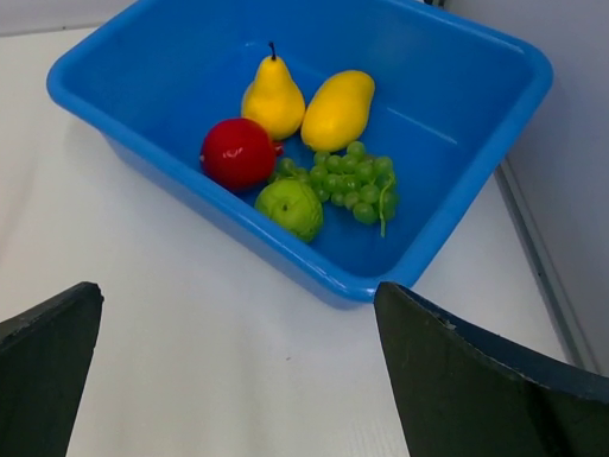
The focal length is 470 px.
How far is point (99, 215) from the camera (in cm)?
51.3
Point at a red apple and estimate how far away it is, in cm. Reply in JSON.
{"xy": [239, 152], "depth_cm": 45.0}
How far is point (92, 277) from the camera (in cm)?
47.5
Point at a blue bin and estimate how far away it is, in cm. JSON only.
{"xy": [165, 116], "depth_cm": 57.1}
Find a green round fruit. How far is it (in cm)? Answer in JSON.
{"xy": [291, 207], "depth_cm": 41.9}
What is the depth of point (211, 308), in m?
0.45
